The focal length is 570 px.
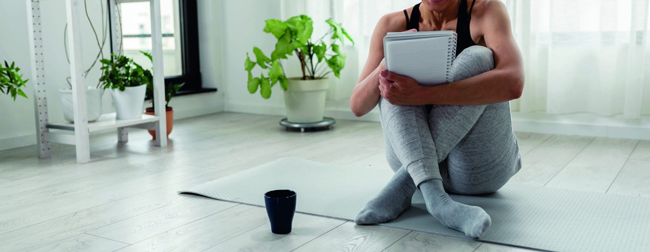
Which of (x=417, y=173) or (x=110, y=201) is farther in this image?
(x=110, y=201)

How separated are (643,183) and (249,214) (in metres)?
1.23

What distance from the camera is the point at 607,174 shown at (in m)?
1.92

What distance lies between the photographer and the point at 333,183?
5.79 feet

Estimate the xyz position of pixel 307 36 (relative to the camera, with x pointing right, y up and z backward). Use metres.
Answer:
(-0.08, 0.43, -2.76)

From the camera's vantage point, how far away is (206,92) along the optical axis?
3.67 meters

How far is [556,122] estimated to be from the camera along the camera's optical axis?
2.75 metres

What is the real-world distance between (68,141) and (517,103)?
80.9 inches

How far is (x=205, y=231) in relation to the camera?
4.41ft

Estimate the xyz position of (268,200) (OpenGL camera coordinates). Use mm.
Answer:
(-124, -165, -1253)

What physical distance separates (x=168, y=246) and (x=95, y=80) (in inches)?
75.5

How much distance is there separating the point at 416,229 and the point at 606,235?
41 centimetres

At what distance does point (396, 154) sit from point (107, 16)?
208 centimetres

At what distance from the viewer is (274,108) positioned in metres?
3.61

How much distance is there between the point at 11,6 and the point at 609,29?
2.64 meters

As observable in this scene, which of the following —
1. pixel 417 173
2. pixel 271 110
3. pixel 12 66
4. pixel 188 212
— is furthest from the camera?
pixel 271 110

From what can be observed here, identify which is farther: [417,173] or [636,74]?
[636,74]

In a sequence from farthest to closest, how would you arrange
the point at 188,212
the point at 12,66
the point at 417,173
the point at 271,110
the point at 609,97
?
the point at 271,110
the point at 609,97
the point at 12,66
the point at 188,212
the point at 417,173

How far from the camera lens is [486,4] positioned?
1438mm

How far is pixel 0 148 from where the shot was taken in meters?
2.48

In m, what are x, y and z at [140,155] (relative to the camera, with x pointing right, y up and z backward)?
(-0.76, -0.12, -2.34)

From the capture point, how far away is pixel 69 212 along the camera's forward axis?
153 centimetres

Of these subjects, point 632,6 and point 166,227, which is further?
point 632,6
